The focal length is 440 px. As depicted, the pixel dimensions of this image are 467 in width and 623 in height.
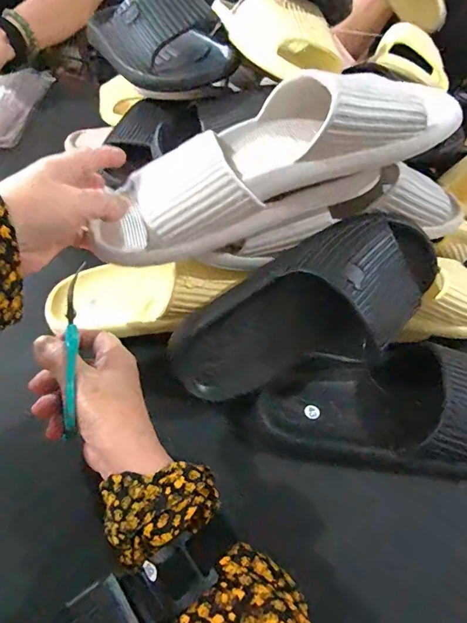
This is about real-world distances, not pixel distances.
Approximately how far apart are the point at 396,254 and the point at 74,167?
28.0 cm

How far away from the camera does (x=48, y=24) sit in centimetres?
80.3

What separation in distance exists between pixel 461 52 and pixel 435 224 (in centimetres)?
101.2

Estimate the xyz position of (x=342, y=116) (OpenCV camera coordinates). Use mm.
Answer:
(79, -140, 315)

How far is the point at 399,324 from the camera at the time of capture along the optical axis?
0.410 m

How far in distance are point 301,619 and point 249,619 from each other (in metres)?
0.034

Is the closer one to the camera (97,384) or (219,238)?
(97,384)

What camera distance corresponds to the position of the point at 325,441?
39.9 centimetres

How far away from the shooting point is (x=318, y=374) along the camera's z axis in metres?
0.412

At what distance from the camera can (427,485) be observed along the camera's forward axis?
1.231 feet

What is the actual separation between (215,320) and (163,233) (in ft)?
0.281

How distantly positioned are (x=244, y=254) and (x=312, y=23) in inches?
10.58

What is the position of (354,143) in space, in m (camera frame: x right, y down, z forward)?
(0.093, -0.130, 0.339)

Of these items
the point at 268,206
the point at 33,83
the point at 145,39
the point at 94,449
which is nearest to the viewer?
the point at 94,449

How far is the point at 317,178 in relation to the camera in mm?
358

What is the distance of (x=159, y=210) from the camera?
346 mm

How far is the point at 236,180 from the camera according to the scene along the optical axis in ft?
1.100

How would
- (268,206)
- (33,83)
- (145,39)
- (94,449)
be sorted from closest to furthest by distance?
(94,449) < (268,206) < (145,39) < (33,83)

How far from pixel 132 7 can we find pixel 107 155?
233 mm

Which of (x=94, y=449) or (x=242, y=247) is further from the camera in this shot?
(x=242, y=247)

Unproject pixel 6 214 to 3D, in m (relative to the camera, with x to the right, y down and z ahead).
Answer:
(-0.139, -0.059, 0.268)

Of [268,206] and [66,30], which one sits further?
[66,30]

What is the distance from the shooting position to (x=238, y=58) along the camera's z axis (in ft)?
1.530
